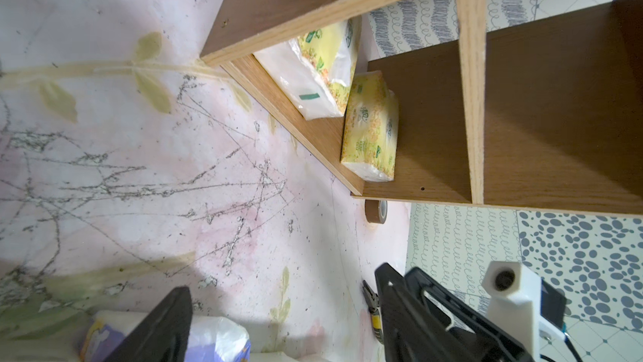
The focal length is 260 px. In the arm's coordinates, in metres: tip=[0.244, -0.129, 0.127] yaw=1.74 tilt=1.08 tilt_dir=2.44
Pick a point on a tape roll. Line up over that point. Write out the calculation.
Tape roll: pixel (374, 207)
Going straight down, the gripper lands at: (140, 257)
Offset right in the image: about 0.395 m
Offset up in the image: about 0.010 m
Image right, in the arm's axes = (cos(yaw), sin(yaw)) = (cos(1.74), sin(1.74)) = (-0.168, 0.986)
Image up, in the arm's axes = (-sin(yaw), cos(yaw)) = (-0.986, -0.168)
Move = offset right * image right + offset up * image up = 0.395 * (-0.168, 0.986) + 0.010 * (-0.986, -0.168) = (-0.076, 0.388) m
New position = tip + move = (0.244, -0.129) + (-0.076, 0.388) = (0.168, 0.259) m
Length of the move = sqrt((-0.076)^2 + 0.388^2) = 0.395 m
Already lined up (within 0.02 m)? 0.395 >= 0.02, so no
